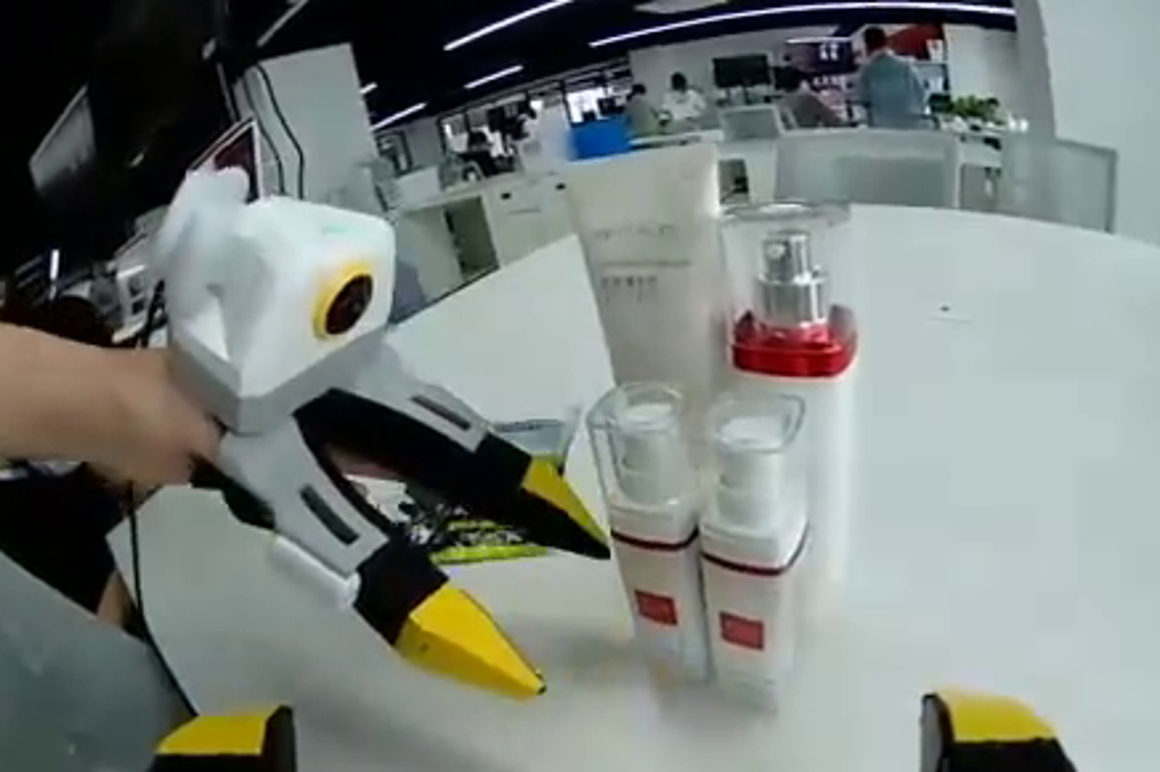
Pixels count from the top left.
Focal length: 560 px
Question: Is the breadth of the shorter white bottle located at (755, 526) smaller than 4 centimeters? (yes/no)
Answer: Yes

